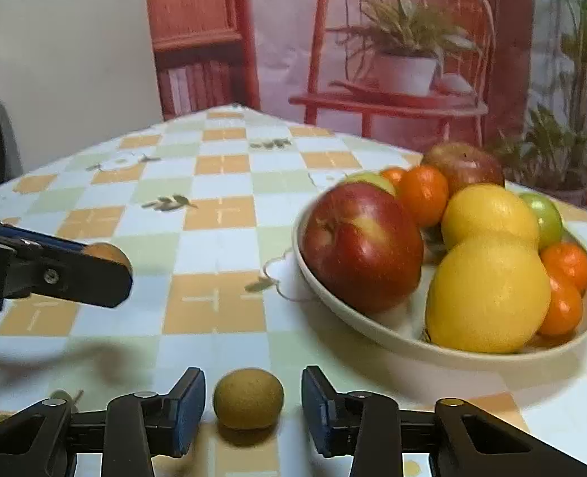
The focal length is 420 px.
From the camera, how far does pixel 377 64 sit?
831 millimetres

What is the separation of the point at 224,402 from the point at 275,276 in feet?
0.389

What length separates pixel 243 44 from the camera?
793mm

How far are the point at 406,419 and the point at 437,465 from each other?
0.61 inches

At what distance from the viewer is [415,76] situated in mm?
845

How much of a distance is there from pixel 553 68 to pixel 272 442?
106.6 centimetres

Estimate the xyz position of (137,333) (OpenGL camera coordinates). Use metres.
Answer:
(-0.084, -0.050, -0.210)

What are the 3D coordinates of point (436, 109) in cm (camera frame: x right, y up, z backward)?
(32.8, 29.6, -88.3)

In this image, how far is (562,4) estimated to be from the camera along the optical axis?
0.737m

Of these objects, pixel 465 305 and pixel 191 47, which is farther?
pixel 191 47

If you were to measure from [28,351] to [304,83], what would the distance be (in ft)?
2.573

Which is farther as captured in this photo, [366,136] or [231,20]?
[366,136]

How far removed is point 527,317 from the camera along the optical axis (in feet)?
0.521

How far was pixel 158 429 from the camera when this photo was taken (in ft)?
0.289

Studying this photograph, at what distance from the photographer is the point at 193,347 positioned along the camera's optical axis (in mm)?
201

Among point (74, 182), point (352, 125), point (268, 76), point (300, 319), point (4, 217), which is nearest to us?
point (300, 319)

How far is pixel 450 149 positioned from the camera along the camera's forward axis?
277mm

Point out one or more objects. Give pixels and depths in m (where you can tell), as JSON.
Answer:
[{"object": "brown fruit", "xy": [108, 251]}, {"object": "beige bowl", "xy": [361, 328], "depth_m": 0.184}]
